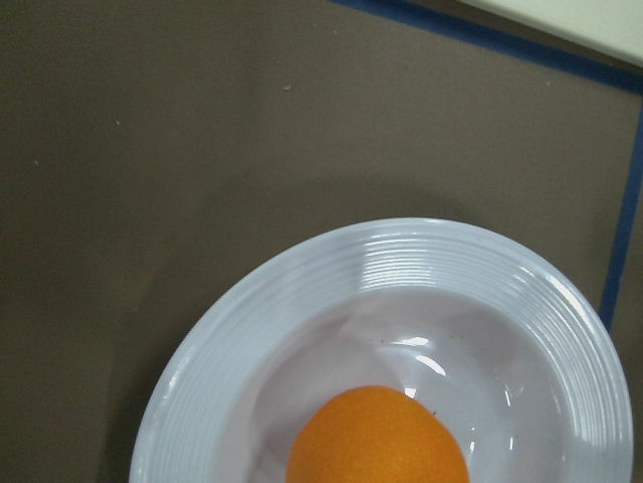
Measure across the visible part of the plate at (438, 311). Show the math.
Actual span ≈ 19.6 cm
Edge pixels: (177, 350), (614, 350)
Span in pixels = 614 − 177 = 437 px
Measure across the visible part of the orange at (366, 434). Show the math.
Actual span ≈ 5.6 cm
Edge pixels: (298, 434), (451, 434)
Span in pixels = 451 − 298 = 153 px
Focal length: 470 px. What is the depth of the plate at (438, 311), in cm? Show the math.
Depth = focal length × actual span / span in pixels = 470 × 19.6 / 437 = 21.1 cm
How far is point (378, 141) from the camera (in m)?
0.221
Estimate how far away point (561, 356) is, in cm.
21.7
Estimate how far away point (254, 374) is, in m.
0.187
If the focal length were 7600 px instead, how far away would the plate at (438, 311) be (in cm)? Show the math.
Depth = focal length × actual span / span in pixels = 7600 × 19.6 / 437 = 340.9 cm
